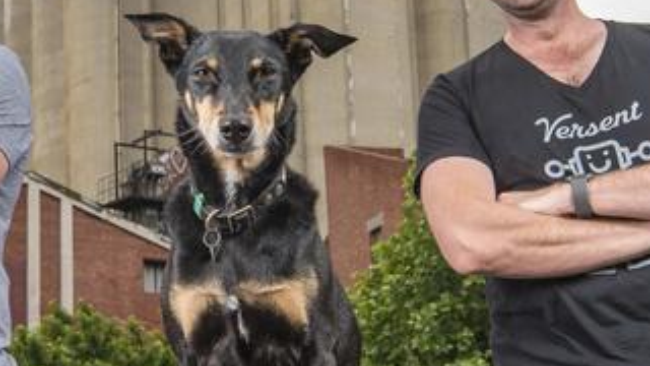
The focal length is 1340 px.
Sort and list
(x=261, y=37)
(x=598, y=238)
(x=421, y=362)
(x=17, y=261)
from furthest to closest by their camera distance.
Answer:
(x=17, y=261)
(x=421, y=362)
(x=261, y=37)
(x=598, y=238)

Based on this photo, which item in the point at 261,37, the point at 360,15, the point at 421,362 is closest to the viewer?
the point at 261,37

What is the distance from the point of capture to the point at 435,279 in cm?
2970

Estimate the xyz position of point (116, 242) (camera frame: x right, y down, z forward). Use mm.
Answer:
(-7511, 2170, 48136)

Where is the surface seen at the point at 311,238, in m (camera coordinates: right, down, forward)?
(-0.05, 0.22, 5.37)

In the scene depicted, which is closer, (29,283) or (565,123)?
(565,123)

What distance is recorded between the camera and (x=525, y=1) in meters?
4.17

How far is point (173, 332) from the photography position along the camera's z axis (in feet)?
17.3

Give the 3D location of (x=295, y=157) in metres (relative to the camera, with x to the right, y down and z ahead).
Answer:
(-1.20, -1.04, 54.68)

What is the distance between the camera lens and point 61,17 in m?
67.2

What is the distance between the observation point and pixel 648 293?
3747 mm

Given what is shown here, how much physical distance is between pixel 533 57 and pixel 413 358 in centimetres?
2526

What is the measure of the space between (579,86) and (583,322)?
717 millimetres

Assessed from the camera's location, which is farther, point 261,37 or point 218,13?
point 218,13

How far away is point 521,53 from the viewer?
13.8 feet

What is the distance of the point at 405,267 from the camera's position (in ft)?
101

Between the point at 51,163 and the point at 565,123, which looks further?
the point at 51,163

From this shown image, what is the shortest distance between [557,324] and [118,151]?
184 ft

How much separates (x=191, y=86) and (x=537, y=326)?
6.42 ft

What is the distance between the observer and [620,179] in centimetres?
378

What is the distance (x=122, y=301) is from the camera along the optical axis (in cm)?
4794

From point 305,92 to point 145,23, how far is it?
4976 cm

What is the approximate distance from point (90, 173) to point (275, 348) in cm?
5628
